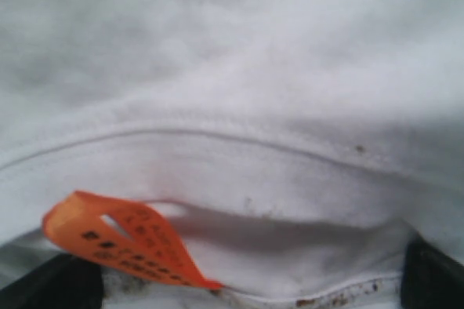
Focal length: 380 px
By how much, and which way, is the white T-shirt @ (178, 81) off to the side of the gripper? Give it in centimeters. left 1.8 cm
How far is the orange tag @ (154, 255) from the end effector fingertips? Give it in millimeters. roughly 38 mm
